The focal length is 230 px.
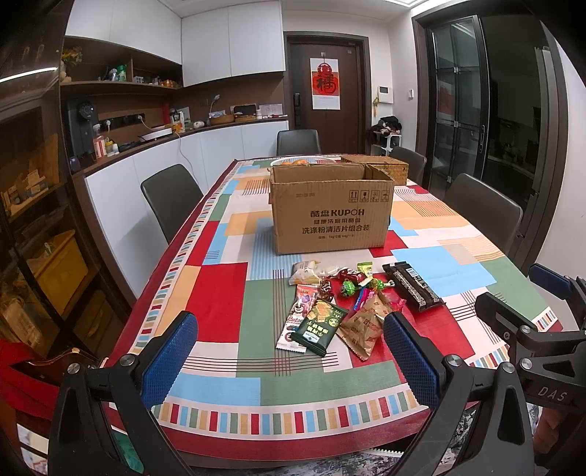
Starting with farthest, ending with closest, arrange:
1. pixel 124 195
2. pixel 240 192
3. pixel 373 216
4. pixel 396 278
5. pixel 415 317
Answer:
pixel 124 195, pixel 240 192, pixel 373 216, pixel 396 278, pixel 415 317

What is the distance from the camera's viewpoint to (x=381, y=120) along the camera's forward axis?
7.019 feet

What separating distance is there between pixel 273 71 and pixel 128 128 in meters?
1.391

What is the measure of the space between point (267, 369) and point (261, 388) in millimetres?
29

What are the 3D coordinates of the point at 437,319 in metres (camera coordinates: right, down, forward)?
(0.233, 0.111, 0.291)

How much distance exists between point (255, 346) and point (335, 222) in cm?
26.3

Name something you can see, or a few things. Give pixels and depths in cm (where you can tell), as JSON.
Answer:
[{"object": "colourful patchwork cloth", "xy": [220, 293], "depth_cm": 37.6}, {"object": "open cardboard box", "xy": [332, 209], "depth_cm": 40.2}, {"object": "woven basket", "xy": [381, 169]}, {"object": "dark green packet", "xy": [319, 327], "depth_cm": 29.1}, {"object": "black chocolate pack", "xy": [411, 286], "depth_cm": 33.1}, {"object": "brown triangular packet", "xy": [363, 327], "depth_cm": 26.7}]

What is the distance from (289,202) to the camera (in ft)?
1.281

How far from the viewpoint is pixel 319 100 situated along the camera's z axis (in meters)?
2.222

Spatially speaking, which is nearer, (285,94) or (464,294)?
(464,294)

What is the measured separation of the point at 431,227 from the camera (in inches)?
20.88

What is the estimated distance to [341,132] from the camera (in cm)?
245.4

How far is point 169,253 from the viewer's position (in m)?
0.483

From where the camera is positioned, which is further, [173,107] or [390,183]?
[173,107]

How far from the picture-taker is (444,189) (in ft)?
5.476

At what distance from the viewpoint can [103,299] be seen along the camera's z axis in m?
0.858

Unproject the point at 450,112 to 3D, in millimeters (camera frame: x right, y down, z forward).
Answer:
(1373, -1173, 1299)

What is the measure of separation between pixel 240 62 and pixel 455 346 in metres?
2.414
